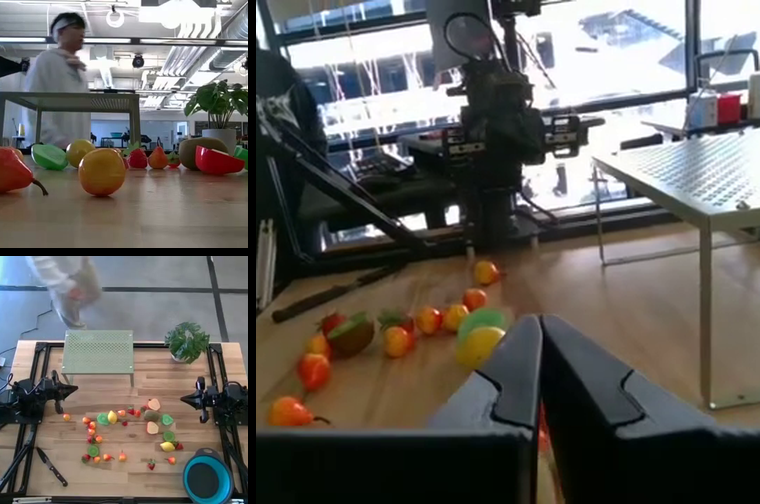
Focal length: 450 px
1. Which direction, left or right, aligns the end effector with the fruit @ (482, 325)?
left
2. How much farther forward along the gripper's axis is the fruit @ (482, 325) than the fingertips, in m?
approx. 0.313 m
